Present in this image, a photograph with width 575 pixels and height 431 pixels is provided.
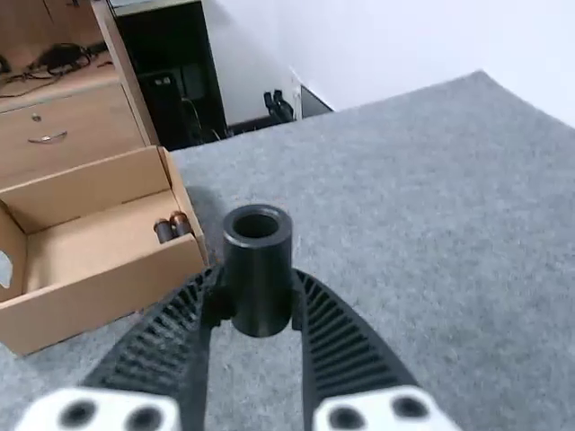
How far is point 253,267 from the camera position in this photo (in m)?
0.115

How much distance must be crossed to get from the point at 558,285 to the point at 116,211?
0.479 m

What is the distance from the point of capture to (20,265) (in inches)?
17.58

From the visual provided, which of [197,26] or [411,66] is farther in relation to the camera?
[197,26]

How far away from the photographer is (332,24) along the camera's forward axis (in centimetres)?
115.0

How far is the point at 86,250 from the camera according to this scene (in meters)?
0.465

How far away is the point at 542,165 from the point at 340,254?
0.269 m

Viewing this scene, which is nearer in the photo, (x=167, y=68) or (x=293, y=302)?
(x=293, y=302)

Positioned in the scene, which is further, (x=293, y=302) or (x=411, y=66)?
(x=411, y=66)

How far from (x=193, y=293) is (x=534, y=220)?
0.415 metres

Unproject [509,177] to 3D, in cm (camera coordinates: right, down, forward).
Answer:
(26.2, -3.8, 47.1)

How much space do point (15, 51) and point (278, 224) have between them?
4.854 ft

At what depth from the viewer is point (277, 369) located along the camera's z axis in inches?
13.09

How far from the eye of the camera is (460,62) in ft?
2.389

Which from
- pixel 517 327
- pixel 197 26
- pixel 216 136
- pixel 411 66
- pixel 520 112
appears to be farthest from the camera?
pixel 216 136

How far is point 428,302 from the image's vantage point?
366 mm

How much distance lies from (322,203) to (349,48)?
0.765m

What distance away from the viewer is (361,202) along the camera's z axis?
47.4cm

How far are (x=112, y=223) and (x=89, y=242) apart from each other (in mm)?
36

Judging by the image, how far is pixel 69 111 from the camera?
1.127 meters

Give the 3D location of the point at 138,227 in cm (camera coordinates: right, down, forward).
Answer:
(-17.0, 2.1, 48.3)

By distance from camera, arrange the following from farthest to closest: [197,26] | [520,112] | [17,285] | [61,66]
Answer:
[197,26], [61,66], [520,112], [17,285]

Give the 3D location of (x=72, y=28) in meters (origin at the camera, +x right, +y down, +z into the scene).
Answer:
(-0.649, -0.562, 1.262)
